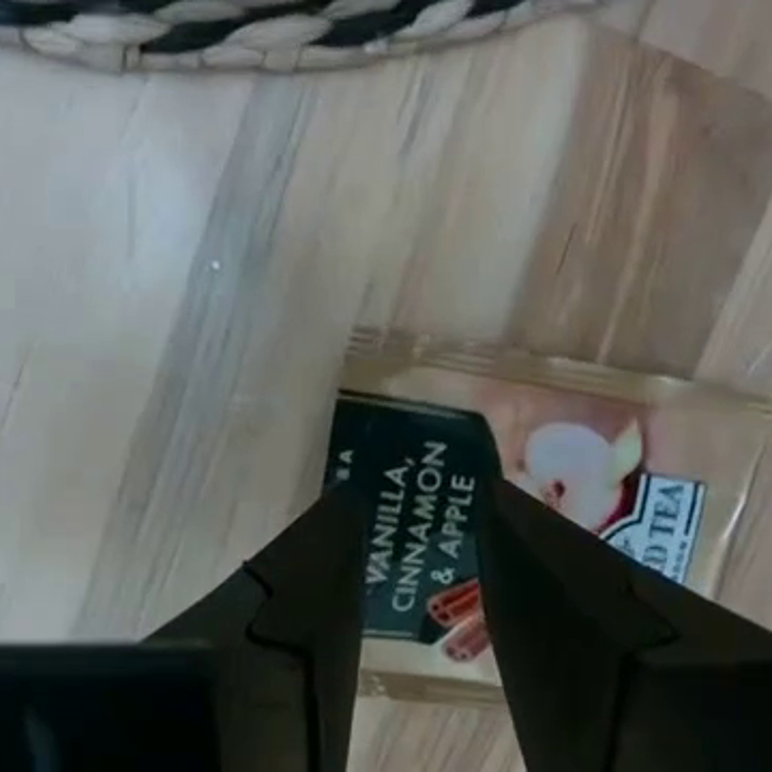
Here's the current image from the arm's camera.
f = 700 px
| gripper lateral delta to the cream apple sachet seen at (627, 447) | 0.04 metres to the right |
